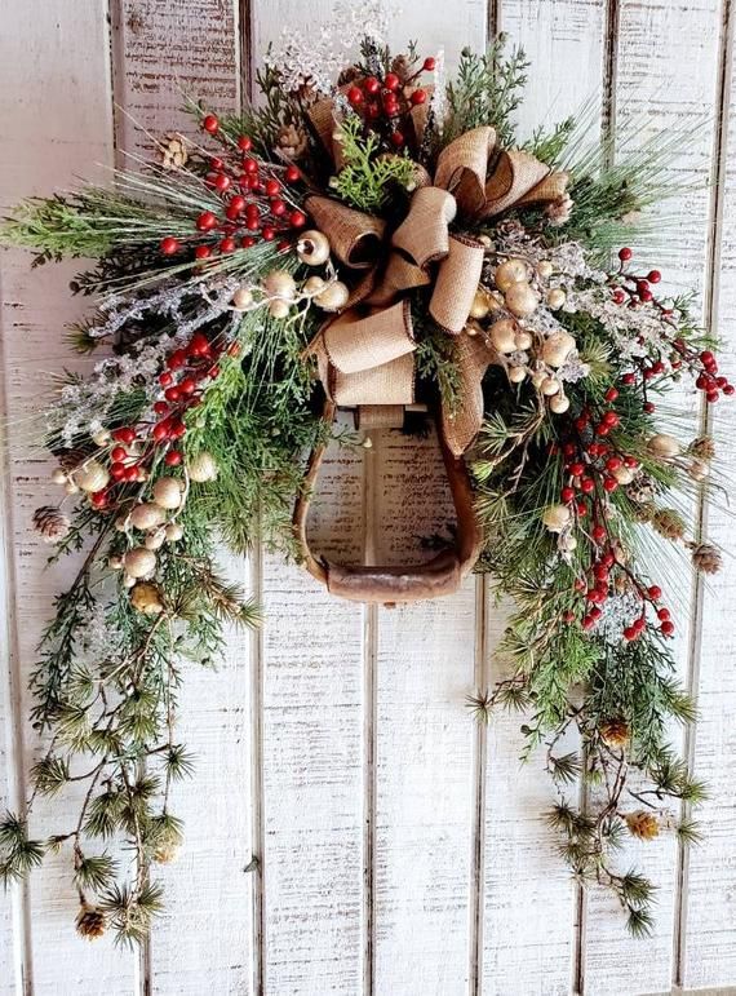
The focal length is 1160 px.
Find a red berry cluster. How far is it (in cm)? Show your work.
Position in the image: (594, 509)
Endpoints: (584, 411), (625, 638)
Span in pixels = sqrt((625 - 584)^2 + (638 - 411)^2) = 231 px
Real span: about 17.5 cm
Distance from the camera = focal length * real span / span in pixels = 1160 * 17.5 / 231 = 87.9 cm
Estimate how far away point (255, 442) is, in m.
0.896
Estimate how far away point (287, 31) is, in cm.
90.9
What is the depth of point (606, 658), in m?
0.979
